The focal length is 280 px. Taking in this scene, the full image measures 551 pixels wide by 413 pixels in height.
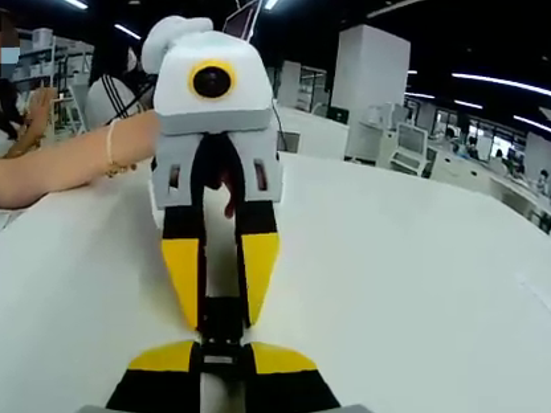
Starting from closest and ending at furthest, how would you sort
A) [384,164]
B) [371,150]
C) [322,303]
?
[322,303]
[384,164]
[371,150]

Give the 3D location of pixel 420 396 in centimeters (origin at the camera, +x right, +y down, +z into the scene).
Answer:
(9.2, 10.7, 11.9)

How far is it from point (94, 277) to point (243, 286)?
105 mm

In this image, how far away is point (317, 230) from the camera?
0.294 metres

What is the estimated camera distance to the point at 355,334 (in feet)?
0.536

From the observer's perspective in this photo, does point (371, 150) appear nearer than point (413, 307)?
No

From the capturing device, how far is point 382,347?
0.507ft

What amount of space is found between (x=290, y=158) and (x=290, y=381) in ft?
1.788

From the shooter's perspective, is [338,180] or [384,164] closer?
[338,180]

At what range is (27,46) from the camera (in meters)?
2.896

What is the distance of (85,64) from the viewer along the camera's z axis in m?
4.056

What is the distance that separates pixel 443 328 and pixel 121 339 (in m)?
0.227

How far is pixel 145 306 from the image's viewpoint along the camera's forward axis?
149 millimetres

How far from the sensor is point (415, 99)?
520.1 cm

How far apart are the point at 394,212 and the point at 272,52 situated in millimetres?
5777

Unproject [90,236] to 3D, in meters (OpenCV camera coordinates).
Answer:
(-0.157, 0.024, 0.200)

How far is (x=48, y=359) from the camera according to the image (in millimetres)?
90

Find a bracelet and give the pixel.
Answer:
[107, 146]
